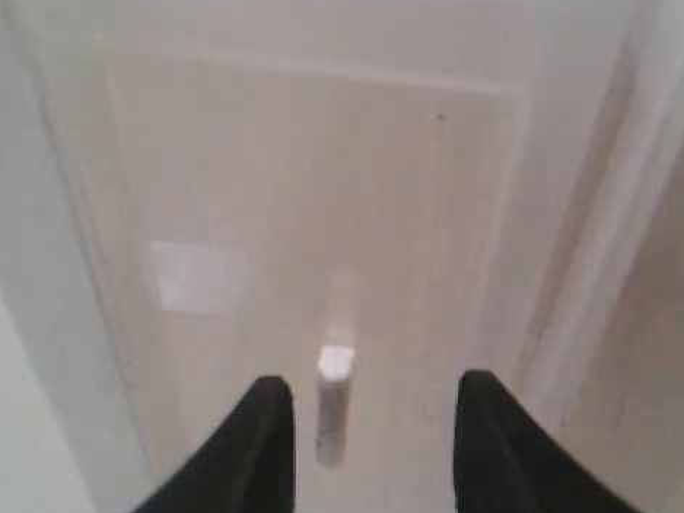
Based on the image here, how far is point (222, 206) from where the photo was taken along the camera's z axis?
0.12 meters

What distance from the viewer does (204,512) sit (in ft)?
0.26

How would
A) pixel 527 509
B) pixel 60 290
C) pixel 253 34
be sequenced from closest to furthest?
pixel 527 509 < pixel 253 34 < pixel 60 290

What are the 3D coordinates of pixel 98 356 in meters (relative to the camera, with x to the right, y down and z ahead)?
(-0.044, 0.018, 0.134)

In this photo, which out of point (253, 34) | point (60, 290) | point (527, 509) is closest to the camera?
point (527, 509)

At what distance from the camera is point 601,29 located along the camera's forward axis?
0.10 metres

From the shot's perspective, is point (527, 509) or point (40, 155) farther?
point (40, 155)

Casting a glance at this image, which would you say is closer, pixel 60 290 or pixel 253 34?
pixel 253 34

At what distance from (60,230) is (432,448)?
0.322 feet

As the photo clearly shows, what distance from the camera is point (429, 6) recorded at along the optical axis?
0.308 ft

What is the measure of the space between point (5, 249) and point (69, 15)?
40 millimetres

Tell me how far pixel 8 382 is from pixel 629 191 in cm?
56.6

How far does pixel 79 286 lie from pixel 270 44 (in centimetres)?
5.3

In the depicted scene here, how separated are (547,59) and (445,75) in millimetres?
14

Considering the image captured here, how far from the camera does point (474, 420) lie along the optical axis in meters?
0.10

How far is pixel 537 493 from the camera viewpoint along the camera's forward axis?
81 mm

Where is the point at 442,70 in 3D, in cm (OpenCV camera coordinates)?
(1.4, -2.7, 10.2)

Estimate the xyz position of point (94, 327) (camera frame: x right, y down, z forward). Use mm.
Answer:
(-43, 12, 128)

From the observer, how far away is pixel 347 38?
98 millimetres

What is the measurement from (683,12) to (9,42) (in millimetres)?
87

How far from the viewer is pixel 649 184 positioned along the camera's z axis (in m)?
0.11

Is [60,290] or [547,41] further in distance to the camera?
[60,290]

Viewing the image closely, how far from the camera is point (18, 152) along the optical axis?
10.5 centimetres
